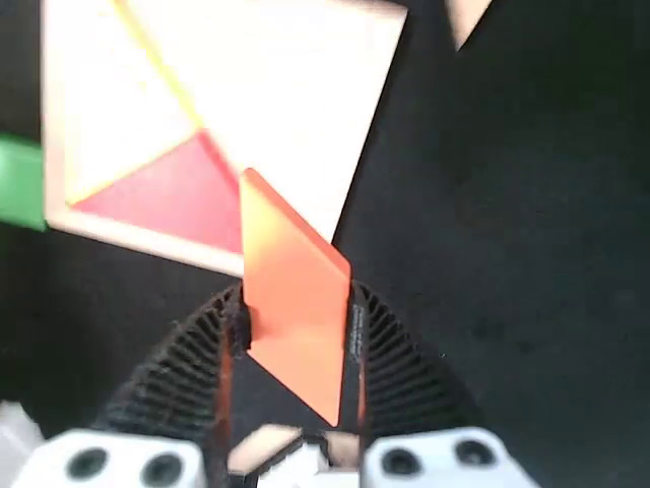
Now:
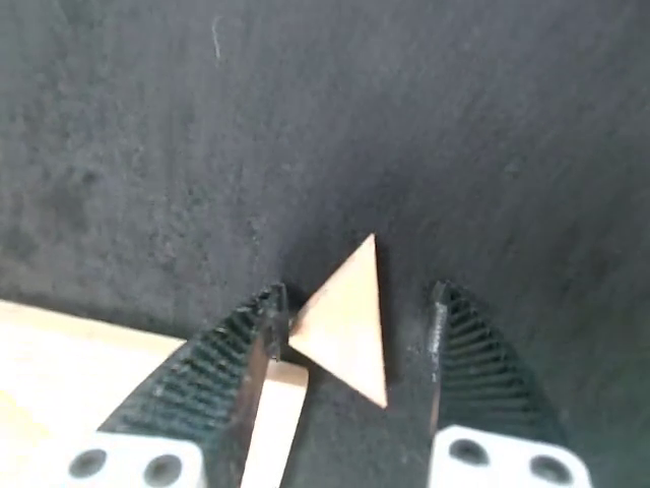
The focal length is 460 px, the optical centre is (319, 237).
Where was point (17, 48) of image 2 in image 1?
out of view
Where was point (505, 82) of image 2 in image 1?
out of view
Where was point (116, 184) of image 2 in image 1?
out of view
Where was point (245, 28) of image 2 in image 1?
out of view
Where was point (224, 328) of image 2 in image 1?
on the gripper
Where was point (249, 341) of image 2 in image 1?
on the gripper
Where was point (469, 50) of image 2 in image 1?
out of view
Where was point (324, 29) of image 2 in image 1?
out of view
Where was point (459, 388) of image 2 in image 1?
on the gripper
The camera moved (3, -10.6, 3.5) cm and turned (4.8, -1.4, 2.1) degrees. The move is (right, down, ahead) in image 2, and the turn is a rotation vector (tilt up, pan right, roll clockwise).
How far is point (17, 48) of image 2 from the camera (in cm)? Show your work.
In image 1: out of view, so can't triangulate
Depth ≈ 10.3 cm
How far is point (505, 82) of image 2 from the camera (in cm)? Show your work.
In image 1: out of view, so can't triangulate
Depth ≈ 9.9 cm
